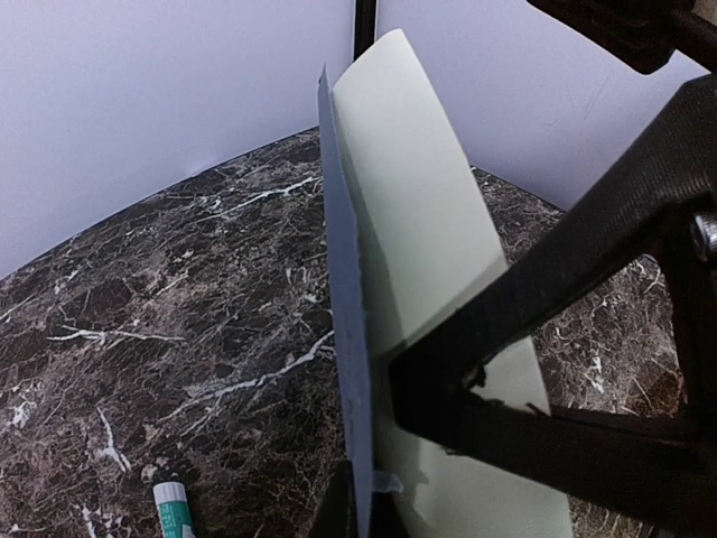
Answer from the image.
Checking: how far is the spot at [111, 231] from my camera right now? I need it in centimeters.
45.7 cm
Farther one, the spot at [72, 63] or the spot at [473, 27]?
the spot at [473, 27]
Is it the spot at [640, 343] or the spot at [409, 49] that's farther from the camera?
the spot at [640, 343]
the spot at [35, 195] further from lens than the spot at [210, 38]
no
